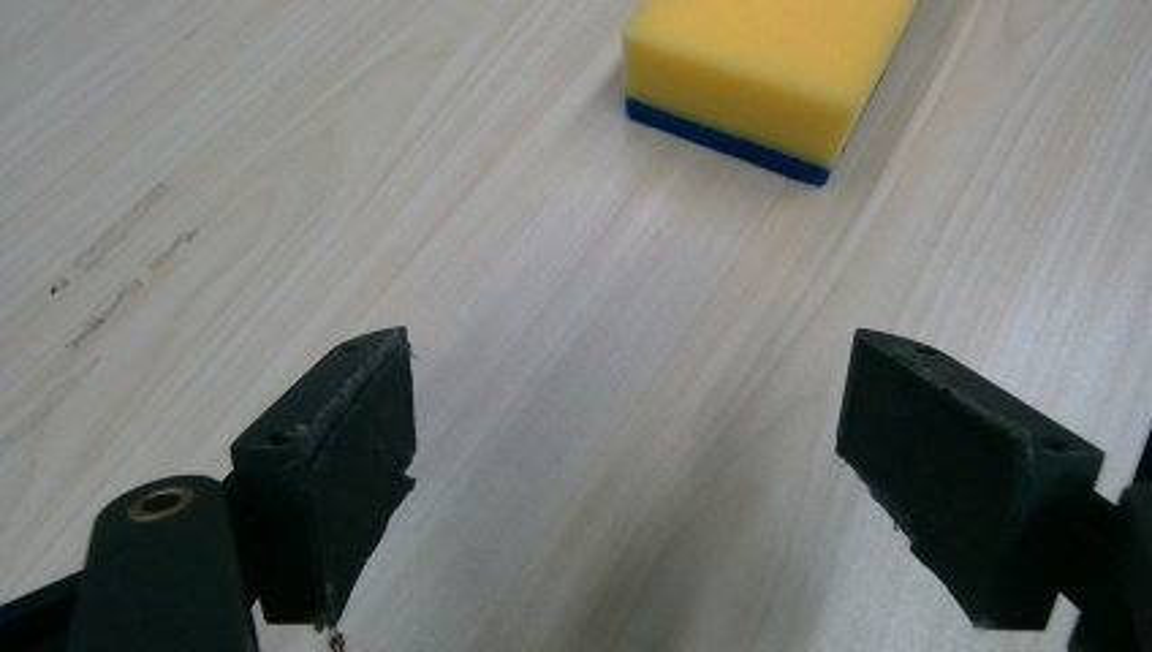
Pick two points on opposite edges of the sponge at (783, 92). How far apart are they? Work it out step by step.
True size: about 7.0 cm
Edges: (626, 92), (870, 92)
Size in the image = 870 - 626 = 244 px
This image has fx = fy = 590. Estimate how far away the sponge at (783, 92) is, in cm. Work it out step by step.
Distance = focal length * true size / size in the image = 590 * 7.0 / 244 = 16.9 cm
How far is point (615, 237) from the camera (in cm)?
18.0
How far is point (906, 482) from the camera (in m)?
0.08
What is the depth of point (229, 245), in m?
0.20
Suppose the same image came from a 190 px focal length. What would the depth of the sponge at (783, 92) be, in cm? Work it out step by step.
Distance = focal length * true size / size in the image = 190 * 7.0 / 244 = 5.5 cm
